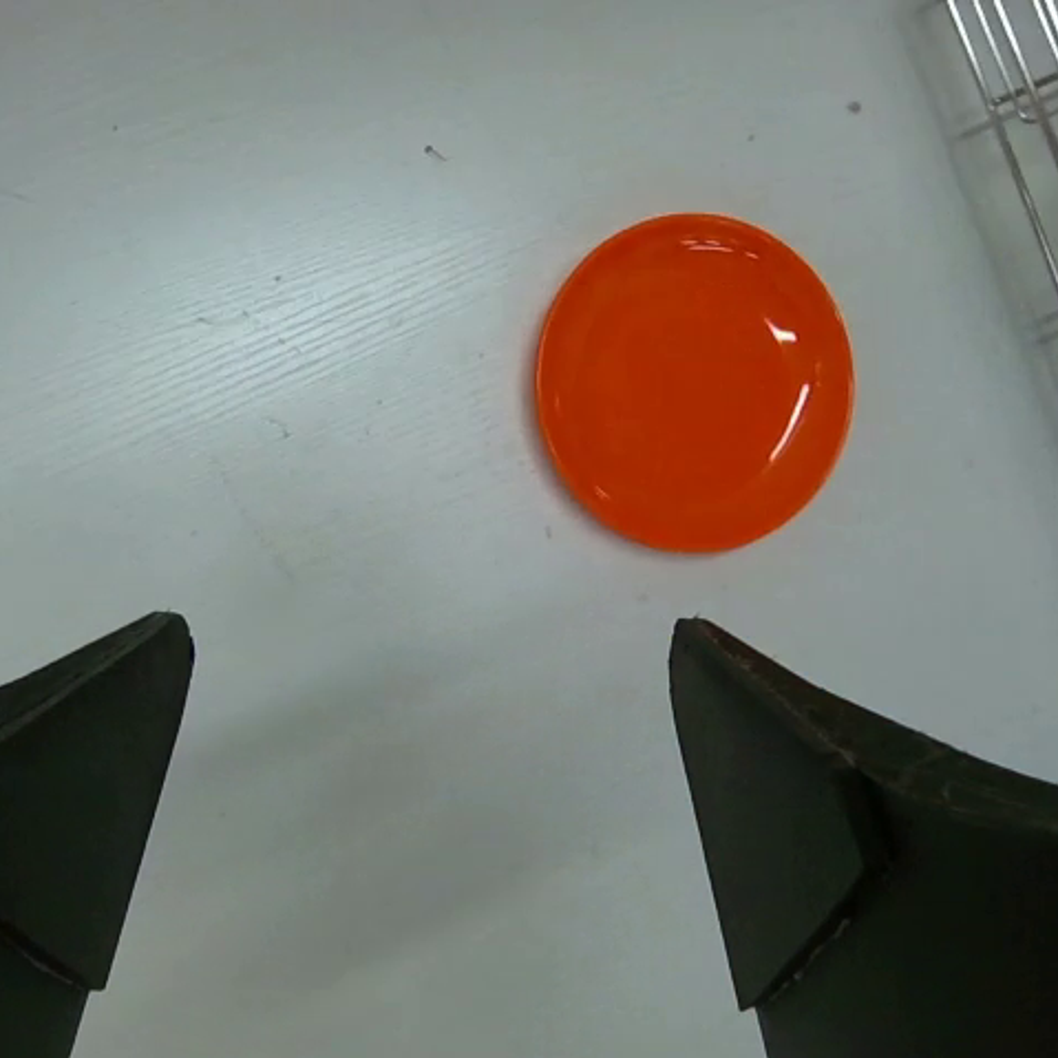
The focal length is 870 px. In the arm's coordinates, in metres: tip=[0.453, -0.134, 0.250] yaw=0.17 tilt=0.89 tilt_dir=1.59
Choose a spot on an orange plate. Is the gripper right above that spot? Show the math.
Orange plate: pixel (692, 381)
Spot straight below the gripper: (354, 571)
Offset right in the picture ≈ 0.153 m
Offset up in the picture ≈ 0.086 m
Picture right, in the arm's axes = (cos(yaw), sin(yaw)) = (cos(0.17), sin(0.17)) = (0.986, 0.169)
Picture up, in the arm's axes = (-sin(yaw), cos(yaw)) = (-0.169, 0.986)
Move = offset right * picture right + offset up * picture up = 0.153 * (0.986, 0.169) + 0.086 * (-0.169, 0.986) = (0.136, 0.111) m
Target = tip + move = (0.453, -0.134) + (0.136, 0.111) = (0.589, -0.023) m
Distance to move = sqrt(0.136^2 + 0.111^2) = 0.176 m
Lined up (within 0.02 m)? 0.176 >= 0.02, so no
